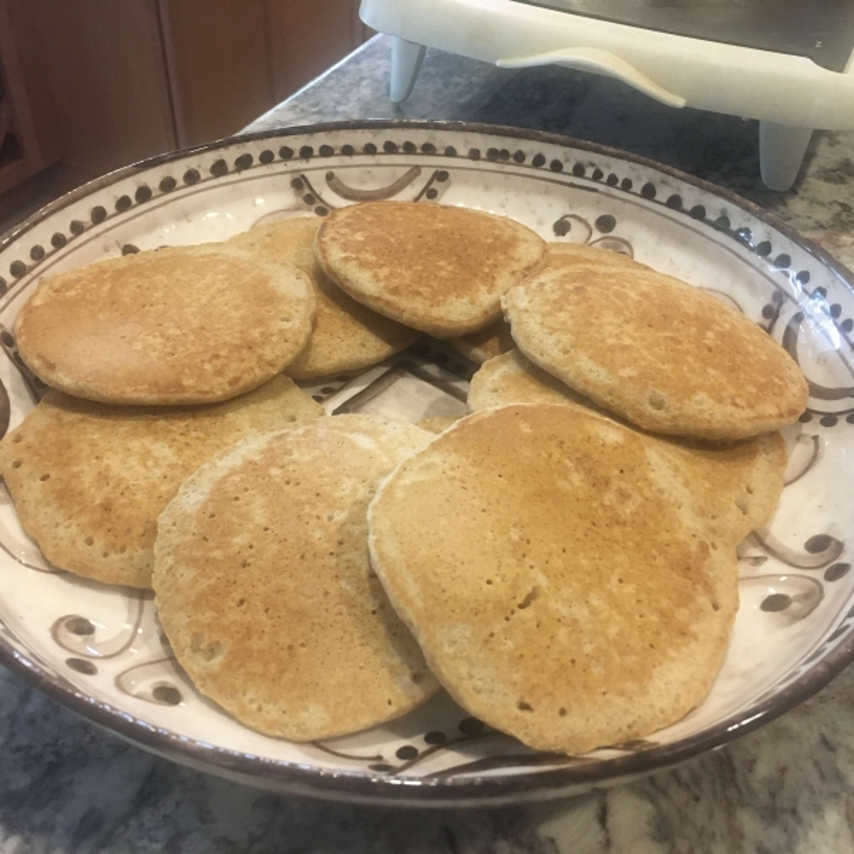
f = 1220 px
width of the golden brown pancake at (560, 572) in scene: 4 inches
camera range to the golden brown pancake at (560, 572): 17 inches
